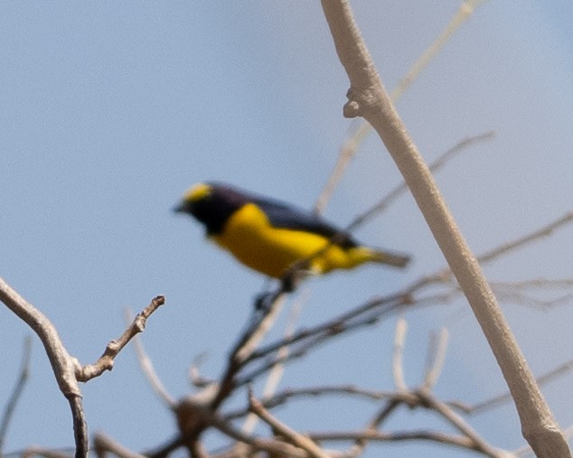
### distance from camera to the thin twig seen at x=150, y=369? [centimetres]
57.5

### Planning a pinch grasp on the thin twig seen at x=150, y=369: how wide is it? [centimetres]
0.4

